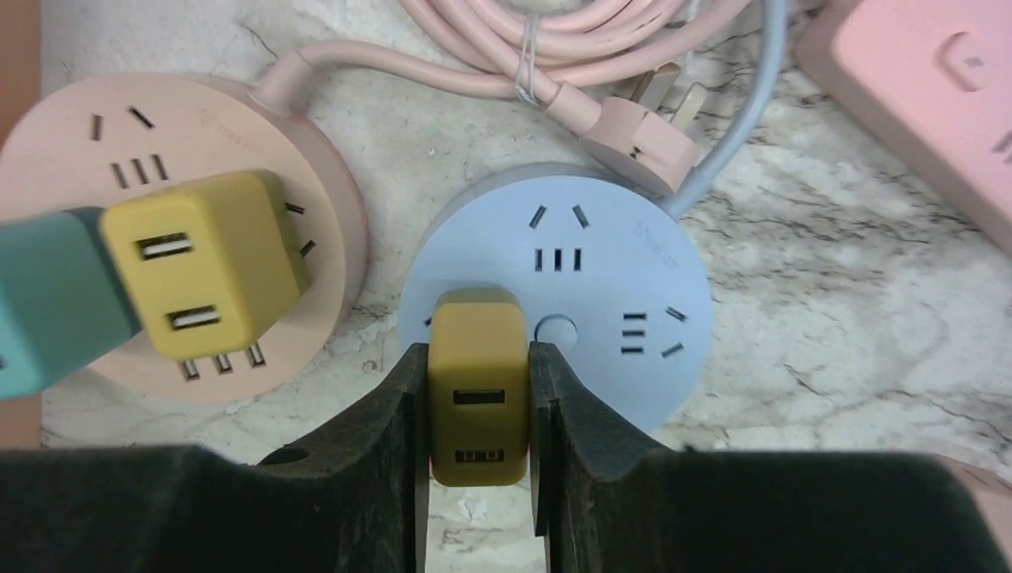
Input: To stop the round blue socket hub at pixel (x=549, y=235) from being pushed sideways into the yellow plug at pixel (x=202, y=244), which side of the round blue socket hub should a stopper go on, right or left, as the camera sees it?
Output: Left.
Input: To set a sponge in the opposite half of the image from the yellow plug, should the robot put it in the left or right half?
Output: Right.
